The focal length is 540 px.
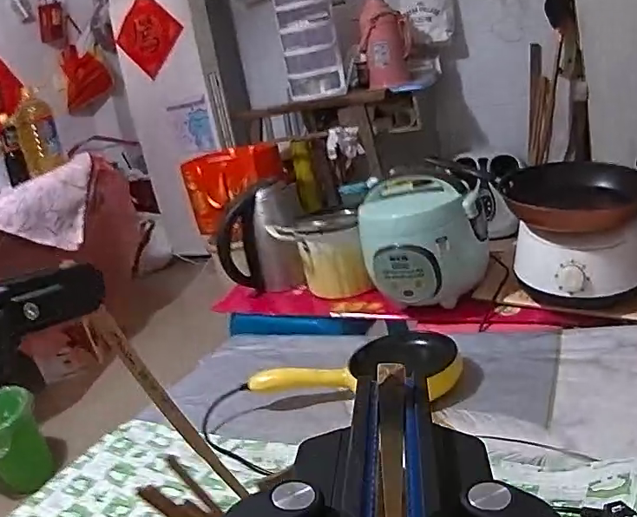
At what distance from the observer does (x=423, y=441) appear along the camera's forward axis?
9.4 centimetres

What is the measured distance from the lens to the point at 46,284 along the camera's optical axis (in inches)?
6.49

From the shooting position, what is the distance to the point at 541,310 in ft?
2.68

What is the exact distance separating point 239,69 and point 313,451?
2.70m

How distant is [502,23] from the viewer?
205.1cm

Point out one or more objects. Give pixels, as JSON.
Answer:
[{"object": "chopstick", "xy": [392, 481]}]

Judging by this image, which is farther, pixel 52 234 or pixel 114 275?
pixel 114 275

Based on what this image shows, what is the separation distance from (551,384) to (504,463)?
173 millimetres

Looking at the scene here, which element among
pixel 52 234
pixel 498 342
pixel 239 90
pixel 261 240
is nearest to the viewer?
pixel 498 342

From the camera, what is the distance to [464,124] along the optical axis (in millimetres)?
2311

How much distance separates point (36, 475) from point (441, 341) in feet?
4.30

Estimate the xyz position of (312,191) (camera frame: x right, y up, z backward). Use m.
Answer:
(-0.025, 0.273, -2.164)

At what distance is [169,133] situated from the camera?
254.6 cm

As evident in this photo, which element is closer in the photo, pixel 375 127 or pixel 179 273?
pixel 375 127

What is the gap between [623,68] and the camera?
1766mm

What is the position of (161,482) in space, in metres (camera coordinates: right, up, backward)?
(-0.195, -0.266, -0.584)

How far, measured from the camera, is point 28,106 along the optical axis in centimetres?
168.2

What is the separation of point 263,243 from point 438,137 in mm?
1526
